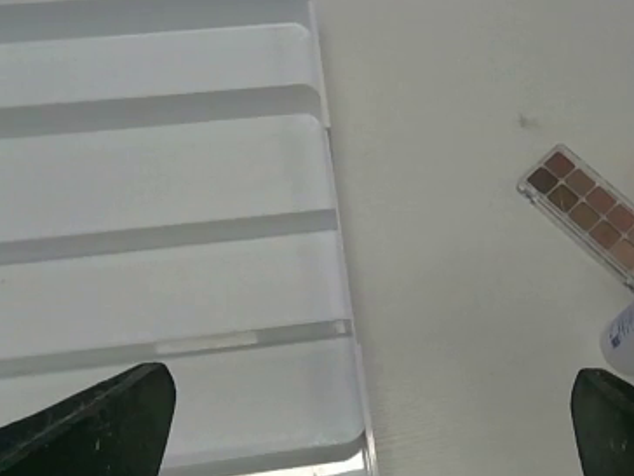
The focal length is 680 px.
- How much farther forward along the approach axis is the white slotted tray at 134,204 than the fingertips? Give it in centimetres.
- 27.8 cm
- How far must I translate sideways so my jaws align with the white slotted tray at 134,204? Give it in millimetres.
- 183 mm left
